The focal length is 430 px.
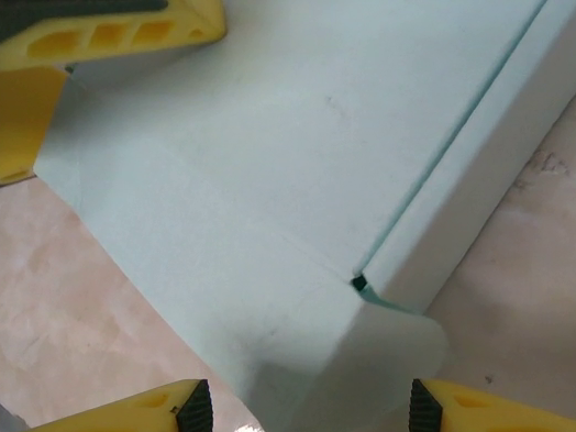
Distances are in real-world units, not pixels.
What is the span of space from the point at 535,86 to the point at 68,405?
193mm

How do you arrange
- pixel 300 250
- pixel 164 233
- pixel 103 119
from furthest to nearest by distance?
pixel 103 119 → pixel 164 233 → pixel 300 250

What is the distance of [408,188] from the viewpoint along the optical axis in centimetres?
8.6

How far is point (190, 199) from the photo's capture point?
11.6 cm

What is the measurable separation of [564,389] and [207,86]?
0.118 m

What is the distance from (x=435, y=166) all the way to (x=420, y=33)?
0.101 ft

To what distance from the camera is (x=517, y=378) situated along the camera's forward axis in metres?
0.099

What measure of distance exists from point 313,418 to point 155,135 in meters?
0.089

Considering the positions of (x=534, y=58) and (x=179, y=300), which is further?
(x=179, y=300)

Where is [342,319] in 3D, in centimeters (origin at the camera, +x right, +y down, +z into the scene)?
(1.1, 2.1, 8.5)

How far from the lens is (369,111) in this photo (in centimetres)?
9.5

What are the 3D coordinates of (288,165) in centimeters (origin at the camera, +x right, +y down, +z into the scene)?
(0.0, -1.2, 10.2)

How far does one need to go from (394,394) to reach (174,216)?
0.074m

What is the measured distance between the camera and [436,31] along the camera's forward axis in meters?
0.092

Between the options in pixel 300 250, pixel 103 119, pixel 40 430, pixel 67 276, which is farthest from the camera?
pixel 67 276

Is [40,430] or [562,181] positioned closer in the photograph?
[40,430]

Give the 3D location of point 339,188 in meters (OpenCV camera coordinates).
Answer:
(0.011, -0.006, 0.093)

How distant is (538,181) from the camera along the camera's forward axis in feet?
0.364

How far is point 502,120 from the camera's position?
84mm

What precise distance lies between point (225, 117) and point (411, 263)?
6.2 centimetres

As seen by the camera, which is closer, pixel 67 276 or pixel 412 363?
pixel 412 363

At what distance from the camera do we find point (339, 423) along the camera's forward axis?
99 mm

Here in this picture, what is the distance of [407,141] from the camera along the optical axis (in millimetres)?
89
